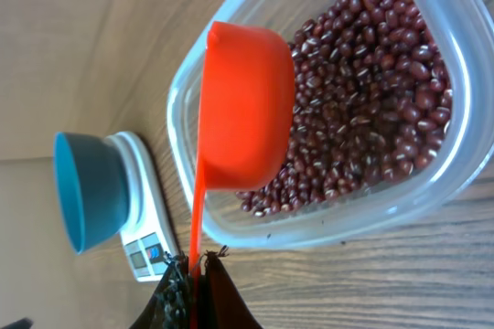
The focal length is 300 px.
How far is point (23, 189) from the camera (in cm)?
105.2
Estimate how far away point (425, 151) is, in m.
0.11
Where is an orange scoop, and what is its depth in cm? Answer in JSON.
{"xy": [248, 73], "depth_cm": 8.9}
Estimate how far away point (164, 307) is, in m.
0.06
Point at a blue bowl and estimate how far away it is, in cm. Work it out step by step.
Location: (90, 173)
Opposite edges: (85, 134), (99, 243)
Size in pixels = √((99 - 85)² + (243 - 134)²) = 110 px
Actual size ≈ 13.9 cm
Distance from the camera = focal length × actual size / size in pixels = 300 × 13.9 / 110 = 37.9 cm
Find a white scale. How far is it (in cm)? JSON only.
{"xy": [148, 240], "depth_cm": 40.0}
